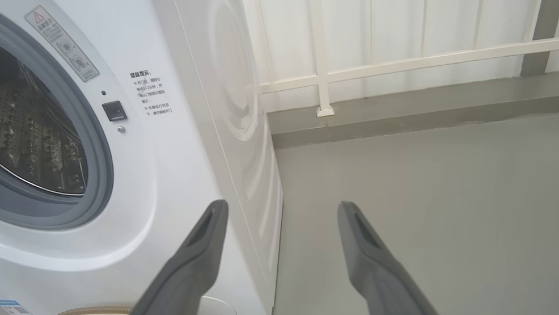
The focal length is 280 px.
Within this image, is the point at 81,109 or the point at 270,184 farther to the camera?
the point at 270,184

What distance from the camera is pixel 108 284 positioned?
0.464 metres

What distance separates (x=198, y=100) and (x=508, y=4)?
4.220ft

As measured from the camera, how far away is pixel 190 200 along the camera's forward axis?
0.359 meters

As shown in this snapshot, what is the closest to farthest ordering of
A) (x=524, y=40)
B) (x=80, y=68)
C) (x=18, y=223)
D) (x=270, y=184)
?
(x=80, y=68) → (x=18, y=223) → (x=270, y=184) → (x=524, y=40)

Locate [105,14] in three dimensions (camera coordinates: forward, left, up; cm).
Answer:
(26.3, 16.1, 13.1)

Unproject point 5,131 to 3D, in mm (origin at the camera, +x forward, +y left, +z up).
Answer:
(587, 598, 59)

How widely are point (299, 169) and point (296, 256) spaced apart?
41.2cm

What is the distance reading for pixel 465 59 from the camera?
1.135 m

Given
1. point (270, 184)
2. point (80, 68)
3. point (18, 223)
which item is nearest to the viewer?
point (80, 68)

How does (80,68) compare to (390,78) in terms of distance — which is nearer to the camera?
(80,68)

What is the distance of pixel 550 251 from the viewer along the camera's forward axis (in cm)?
56.1

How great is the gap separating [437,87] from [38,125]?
1461 mm

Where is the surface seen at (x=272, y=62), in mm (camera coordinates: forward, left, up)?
(1247, 33, 404)

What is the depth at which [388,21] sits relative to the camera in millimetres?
1127

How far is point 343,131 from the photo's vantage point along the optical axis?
3.781 ft

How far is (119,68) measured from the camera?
285 millimetres

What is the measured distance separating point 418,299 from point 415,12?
1.278 metres

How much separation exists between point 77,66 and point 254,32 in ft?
3.169

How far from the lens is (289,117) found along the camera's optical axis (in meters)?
1.296

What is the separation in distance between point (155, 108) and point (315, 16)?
95.4 centimetres

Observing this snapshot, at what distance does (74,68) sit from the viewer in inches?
12.06

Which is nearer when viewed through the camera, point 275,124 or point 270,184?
point 270,184
